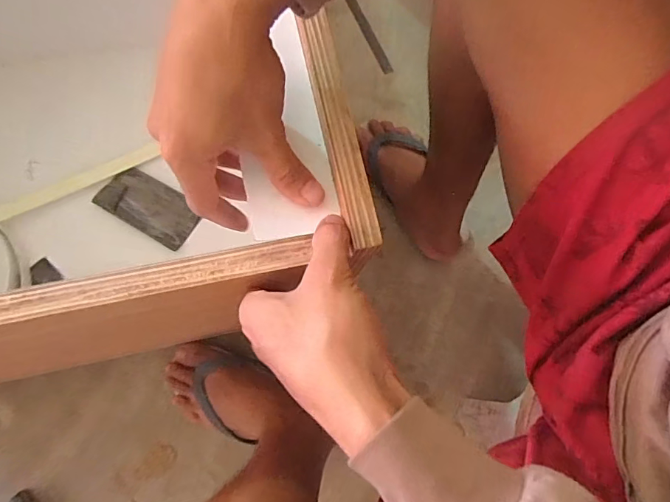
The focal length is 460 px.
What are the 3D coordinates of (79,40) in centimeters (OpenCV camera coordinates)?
(-38.8, -31.8, 69.5)

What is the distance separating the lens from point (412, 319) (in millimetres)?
682

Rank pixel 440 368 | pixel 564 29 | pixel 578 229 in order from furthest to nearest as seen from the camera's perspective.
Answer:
pixel 440 368 > pixel 578 229 > pixel 564 29

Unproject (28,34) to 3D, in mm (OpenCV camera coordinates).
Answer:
(-444, -314, 664)

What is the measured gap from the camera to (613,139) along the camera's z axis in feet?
1.051

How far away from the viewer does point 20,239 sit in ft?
2.066

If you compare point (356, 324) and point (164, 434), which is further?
point (164, 434)

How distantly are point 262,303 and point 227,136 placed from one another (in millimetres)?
98

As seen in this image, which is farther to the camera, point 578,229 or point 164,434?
point 164,434

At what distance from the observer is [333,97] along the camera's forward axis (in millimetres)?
313

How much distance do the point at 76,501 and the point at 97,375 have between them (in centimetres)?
15.6

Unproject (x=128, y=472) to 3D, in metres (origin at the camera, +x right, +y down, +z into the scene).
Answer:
(-0.276, 0.296, 0.612)

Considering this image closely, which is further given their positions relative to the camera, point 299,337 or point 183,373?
point 183,373

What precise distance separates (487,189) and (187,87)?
585 mm

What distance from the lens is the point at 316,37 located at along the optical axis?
0.319 m

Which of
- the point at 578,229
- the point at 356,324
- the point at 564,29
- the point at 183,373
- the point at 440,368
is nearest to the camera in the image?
the point at 356,324

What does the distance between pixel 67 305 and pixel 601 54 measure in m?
0.376

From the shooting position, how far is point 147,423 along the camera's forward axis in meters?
0.638

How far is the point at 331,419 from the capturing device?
0.758ft

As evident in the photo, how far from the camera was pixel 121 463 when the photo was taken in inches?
24.19

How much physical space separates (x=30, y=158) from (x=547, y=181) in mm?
817

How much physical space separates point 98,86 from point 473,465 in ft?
2.623

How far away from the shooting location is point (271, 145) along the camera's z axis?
27.4 cm
